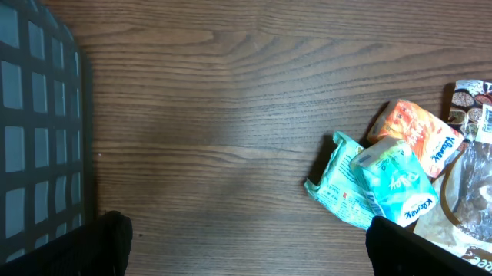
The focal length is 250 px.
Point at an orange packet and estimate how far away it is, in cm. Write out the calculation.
Pixel: (405, 122)
Edge pixels: (380, 115), (448, 156)
Size in the image = sqrt((448 - 380)^2 + (156 - 115)^2) = 79 px
Real size ≈ 7.9 cm
Depth = focal length * real size / size in the image = 250 * 7.9 / 79 = 25.0 cm
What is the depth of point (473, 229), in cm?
24.4
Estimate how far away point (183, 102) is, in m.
0.265
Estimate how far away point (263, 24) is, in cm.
26.9
